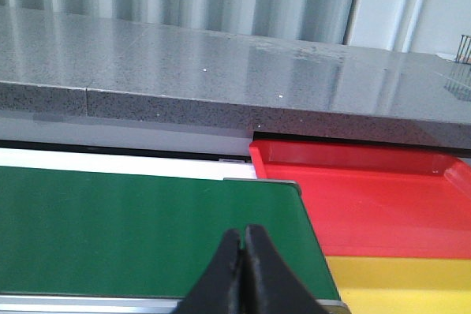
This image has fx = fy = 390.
the red tray at [369, 199] ahead of fingertips along the gripper's axis: 0.361 meters
required lateral move for the red tray at [369, 199]: right
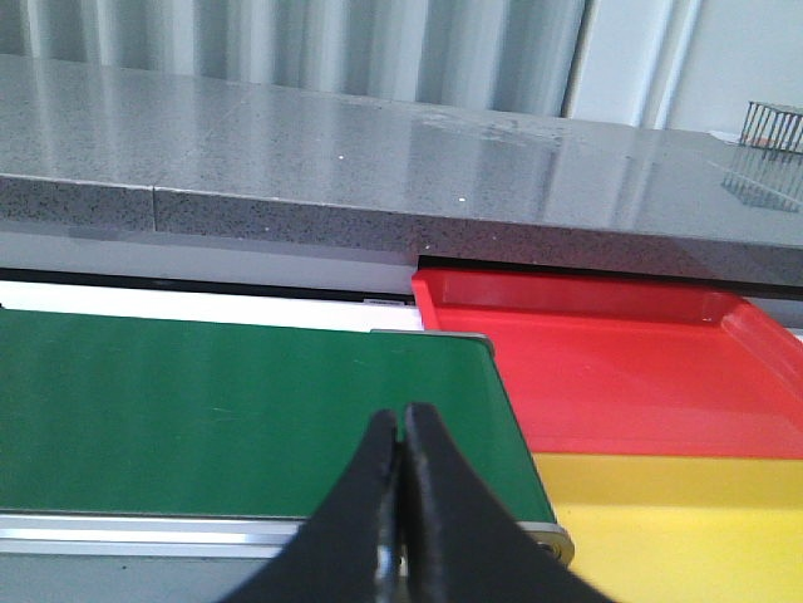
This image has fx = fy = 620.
the shallow red plastic tray at [602, 366] ahead of fingertips along the gripper's axis: 0.358 meters
required lateral move for the yellow plastic tray at [678, 523]: right
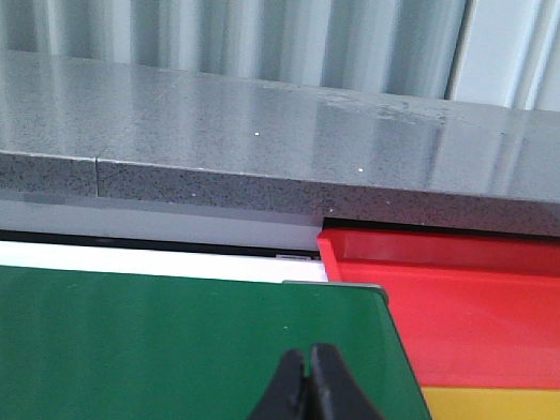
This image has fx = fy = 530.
the red tray at [501, 311] ahead of fingertips along the gripper's axis: 0.364 meters
required lateral move for the green belt at [168, 348]: left
